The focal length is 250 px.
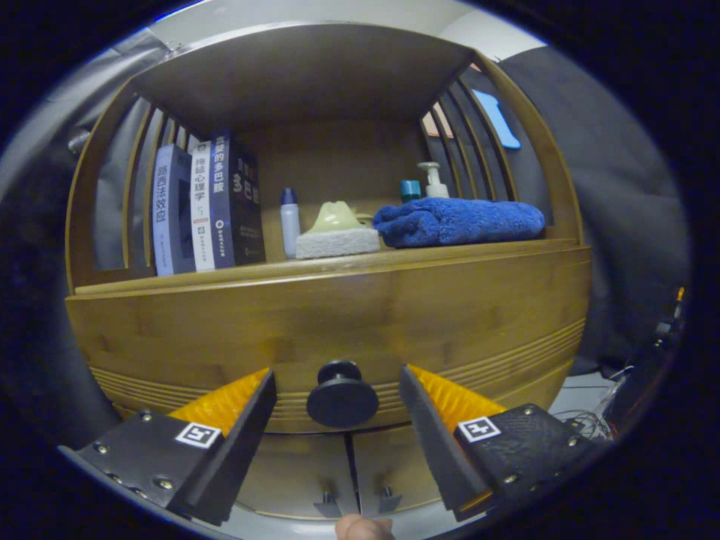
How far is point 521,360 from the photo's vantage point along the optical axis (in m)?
0.166

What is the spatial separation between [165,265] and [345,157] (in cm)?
43.7

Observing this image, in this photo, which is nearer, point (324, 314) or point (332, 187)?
point (324, 314)

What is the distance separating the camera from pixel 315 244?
0.187m

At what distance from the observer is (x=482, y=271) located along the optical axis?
15.2cm

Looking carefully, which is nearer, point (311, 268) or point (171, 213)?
point (311, 268)

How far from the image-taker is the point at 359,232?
0.627 ft

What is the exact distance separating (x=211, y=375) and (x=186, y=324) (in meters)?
0.044

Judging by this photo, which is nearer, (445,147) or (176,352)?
(176,352)

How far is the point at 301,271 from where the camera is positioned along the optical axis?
0.483 ft

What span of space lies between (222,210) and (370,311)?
0.297 metres

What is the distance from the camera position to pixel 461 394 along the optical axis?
0.099 meters

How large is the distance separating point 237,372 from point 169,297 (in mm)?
72

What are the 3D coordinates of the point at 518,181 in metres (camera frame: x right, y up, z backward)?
(0.516, 0.330, -0.618)

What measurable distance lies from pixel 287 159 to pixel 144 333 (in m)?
0.491

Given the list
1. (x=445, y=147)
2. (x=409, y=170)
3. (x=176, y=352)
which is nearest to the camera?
(x=176, y=352)

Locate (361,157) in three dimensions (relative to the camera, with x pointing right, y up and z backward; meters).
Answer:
(0.008, 0.294, -0.504)

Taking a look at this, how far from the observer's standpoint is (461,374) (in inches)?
6.18

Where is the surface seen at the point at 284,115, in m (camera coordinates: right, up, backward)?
(-0.154, 0.398, -0.421)

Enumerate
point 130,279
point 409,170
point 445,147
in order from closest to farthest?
point 130,279, point 445,147, point 409,170

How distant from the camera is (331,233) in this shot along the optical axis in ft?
0.620

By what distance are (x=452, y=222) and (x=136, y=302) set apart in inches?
10.21

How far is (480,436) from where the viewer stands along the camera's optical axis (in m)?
0.057
